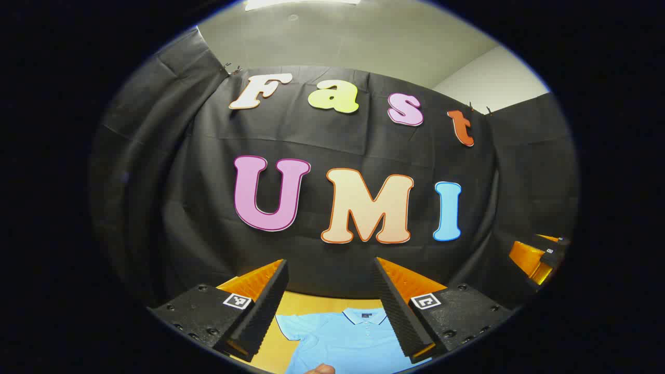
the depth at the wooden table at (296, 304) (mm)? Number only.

491

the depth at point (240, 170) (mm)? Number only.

591

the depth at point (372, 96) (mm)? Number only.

723

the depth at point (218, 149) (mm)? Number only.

626

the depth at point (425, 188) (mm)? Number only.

591

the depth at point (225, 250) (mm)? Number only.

562

